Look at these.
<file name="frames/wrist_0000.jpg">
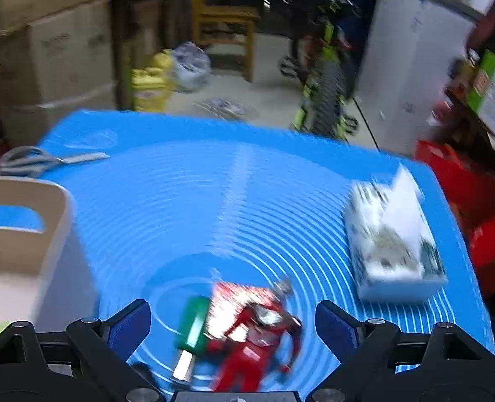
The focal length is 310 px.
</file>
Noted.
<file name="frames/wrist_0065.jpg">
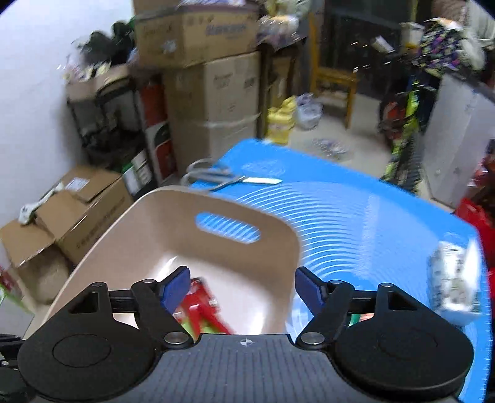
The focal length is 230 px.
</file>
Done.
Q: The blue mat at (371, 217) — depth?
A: 398 millimetres
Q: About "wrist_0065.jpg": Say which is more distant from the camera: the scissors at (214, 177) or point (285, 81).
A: point (285, 81)
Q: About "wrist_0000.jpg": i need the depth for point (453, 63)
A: 1016 millimetres
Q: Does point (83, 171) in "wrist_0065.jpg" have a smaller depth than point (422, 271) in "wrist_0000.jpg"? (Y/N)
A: N
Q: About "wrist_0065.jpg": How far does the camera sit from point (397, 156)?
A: 814 millimetres
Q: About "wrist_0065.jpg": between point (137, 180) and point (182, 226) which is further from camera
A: point (137, 180)
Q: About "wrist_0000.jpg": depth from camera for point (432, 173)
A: 497 millimetres
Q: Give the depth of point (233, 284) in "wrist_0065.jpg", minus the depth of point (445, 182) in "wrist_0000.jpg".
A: -529 millimetres
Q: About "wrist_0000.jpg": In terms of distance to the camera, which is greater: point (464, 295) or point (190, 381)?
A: point (464, 295)
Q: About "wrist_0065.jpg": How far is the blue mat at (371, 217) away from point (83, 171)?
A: 1141 millimetres
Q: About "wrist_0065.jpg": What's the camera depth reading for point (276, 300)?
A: 283 millimetres
